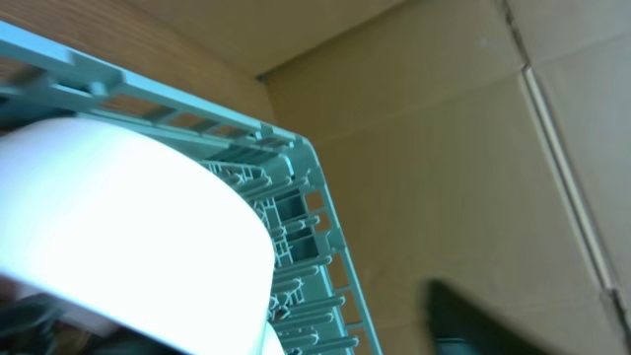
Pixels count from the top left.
Prompt: Euclidean distance, fingertips → the grey dish rack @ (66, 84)? A rough figure will do.
Response: Something like 7 inches.

